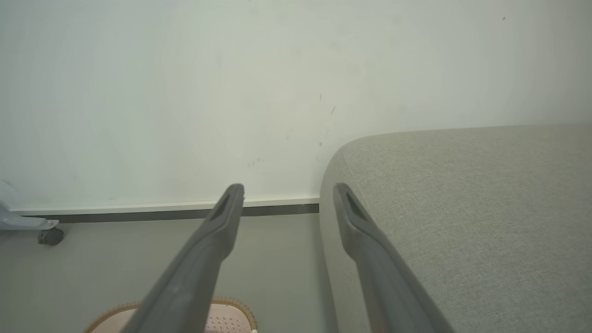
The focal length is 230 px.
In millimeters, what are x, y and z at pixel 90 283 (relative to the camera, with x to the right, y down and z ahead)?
(-544, 265, 558)

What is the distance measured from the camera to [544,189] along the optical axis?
0.825 ft

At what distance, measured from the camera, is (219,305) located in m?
0.380

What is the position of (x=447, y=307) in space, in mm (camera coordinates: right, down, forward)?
(127, 105, 181)

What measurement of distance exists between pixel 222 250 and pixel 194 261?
15 mm

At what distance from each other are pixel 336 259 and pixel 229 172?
0.428 meters

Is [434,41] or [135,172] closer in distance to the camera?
[434,41]

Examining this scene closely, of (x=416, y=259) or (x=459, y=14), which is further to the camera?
(x=459, y=14)

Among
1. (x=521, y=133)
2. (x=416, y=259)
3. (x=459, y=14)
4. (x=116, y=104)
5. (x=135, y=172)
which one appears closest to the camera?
(x=416, y=259)

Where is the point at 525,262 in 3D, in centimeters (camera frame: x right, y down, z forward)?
(20.6, 7.1, 18.8)

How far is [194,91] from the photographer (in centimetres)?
53.3

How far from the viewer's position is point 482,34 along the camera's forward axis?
1.549 feet

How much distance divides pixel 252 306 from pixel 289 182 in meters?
0.345

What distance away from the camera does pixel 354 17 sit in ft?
1.504

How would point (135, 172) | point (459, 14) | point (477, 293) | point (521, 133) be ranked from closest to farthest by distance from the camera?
point (477, 293) < point (521, 133) < point (459, 14) < point (135, 172)

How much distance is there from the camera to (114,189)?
675 mm

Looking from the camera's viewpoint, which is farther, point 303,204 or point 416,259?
point 303,204

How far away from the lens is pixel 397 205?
0.281 meters

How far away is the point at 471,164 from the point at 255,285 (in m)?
0.510

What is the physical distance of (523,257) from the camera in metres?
0.192

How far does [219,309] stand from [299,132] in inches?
17.23

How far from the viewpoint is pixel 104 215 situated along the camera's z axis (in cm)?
72.1

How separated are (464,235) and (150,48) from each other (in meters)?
0.662
